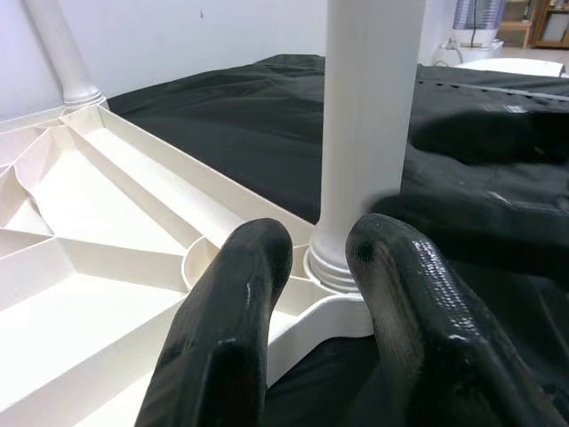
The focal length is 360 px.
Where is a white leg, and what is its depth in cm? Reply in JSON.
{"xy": [374, 35], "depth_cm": 11.5}
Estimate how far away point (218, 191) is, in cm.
26.6
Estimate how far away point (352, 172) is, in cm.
13.7
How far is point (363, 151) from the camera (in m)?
0.133
